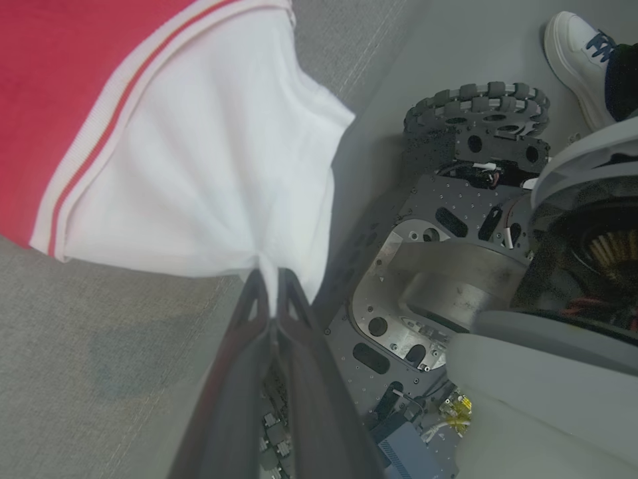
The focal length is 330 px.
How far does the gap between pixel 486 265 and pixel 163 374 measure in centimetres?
24.7

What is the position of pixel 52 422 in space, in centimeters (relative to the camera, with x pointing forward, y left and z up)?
(14.8, 13.2, -9.2)

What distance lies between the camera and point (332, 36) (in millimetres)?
200

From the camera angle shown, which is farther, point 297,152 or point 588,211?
point 588,211

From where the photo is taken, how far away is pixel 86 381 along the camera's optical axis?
0.15 meters

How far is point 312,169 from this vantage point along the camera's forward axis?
0.456ft

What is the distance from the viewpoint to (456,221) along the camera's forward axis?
413 millimetres

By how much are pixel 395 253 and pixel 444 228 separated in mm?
71

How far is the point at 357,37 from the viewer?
207mm

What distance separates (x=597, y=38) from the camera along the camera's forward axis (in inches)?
21.31

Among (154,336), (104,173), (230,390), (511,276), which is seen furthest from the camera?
(511,276)

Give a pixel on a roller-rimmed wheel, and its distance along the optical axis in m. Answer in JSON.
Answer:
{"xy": [476, 110], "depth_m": 0.385}

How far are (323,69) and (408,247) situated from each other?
0.22m

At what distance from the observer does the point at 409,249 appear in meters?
0.36

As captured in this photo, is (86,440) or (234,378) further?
(86,440)

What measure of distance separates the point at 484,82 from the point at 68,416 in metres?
0.65

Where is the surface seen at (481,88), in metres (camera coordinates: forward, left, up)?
(0.382, -0.180, 0.167)

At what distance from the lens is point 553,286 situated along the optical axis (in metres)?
0.19
